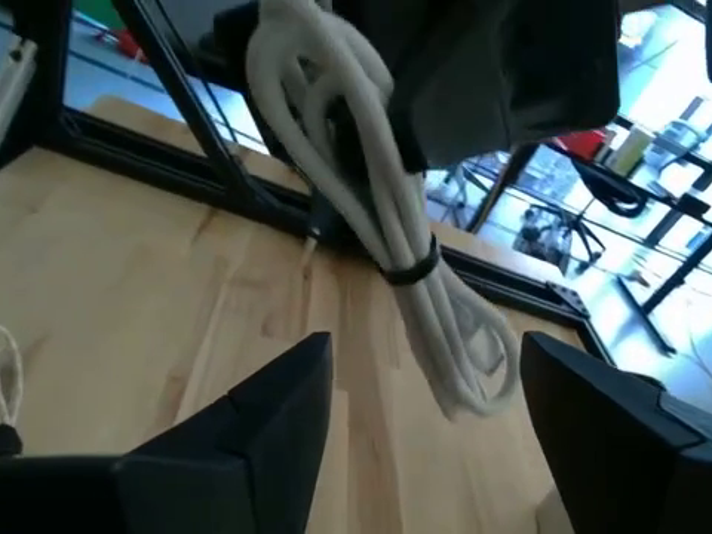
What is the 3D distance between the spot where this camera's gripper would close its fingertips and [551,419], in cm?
2.9

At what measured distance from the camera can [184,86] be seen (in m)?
0.51

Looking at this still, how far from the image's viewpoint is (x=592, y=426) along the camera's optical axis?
0.240 ft

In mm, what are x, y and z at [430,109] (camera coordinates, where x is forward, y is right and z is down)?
(86, 14, -28)

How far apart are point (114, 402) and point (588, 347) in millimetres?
597

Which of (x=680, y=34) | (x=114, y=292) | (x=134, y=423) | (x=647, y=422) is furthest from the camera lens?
(x=680, y=34)

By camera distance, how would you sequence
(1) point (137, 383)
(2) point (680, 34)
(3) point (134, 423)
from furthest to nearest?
1. (2) point (680, 34)
2. (1) point (137, 383)
3. (3) point (134, 423)

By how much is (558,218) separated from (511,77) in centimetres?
361.0

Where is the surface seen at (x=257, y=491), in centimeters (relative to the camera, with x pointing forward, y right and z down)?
(6.2, -1.3, 2.9)

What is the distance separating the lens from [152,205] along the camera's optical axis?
532mm

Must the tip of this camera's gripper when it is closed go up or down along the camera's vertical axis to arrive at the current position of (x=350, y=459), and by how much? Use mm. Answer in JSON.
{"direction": "down", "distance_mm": 134}

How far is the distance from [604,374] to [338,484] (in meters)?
0.32

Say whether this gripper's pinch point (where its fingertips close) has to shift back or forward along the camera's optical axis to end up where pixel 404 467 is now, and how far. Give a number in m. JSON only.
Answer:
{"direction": "forward", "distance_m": 0.286}

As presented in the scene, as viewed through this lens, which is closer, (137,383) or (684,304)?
(137,383)

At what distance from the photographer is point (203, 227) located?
0.54 m

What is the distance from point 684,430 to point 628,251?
4.24 meters

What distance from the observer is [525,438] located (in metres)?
0.48

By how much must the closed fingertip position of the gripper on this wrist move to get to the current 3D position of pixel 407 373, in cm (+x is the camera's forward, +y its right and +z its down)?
(37.7, 3.4, 8.9)

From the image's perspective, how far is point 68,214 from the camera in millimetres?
471

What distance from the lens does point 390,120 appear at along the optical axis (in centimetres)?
8.2

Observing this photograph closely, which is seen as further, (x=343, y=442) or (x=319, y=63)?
(x=343, y=442)

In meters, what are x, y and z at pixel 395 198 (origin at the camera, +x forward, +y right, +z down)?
(0.085, 0.007, -0.012)

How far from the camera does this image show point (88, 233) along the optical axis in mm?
460

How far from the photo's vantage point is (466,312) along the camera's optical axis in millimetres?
109

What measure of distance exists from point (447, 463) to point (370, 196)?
0.38 meters

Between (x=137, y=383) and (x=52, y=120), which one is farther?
(x=52, y=120)

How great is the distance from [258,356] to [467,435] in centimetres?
20.9
